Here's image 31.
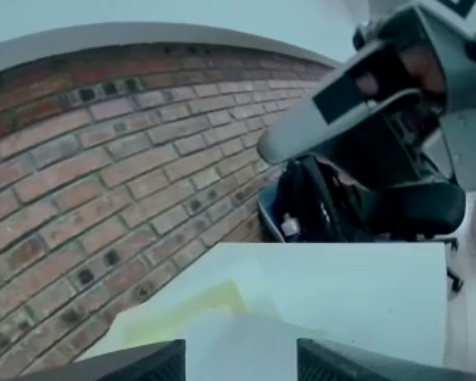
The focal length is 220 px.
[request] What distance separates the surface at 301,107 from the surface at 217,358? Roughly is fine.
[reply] 0.31m
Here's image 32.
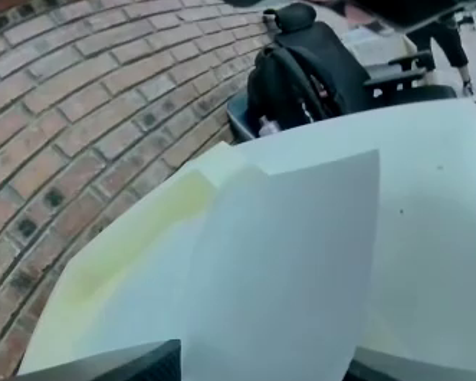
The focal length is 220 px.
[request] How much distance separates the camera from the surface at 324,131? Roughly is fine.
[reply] 0.31m
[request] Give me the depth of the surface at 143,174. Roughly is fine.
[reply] 0.51m
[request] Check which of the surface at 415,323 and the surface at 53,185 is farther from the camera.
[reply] the surface at 53,185
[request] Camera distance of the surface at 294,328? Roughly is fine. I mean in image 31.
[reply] 0.25m
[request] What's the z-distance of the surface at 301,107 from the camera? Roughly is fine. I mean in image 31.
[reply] 0.13m
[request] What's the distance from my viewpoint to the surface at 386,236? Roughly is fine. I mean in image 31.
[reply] 0.96m
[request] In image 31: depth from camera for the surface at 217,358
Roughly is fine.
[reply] 0.24m
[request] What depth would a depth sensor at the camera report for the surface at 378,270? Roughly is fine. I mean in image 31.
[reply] 0.30m
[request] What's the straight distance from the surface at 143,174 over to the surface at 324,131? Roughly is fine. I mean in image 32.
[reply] 0.41m
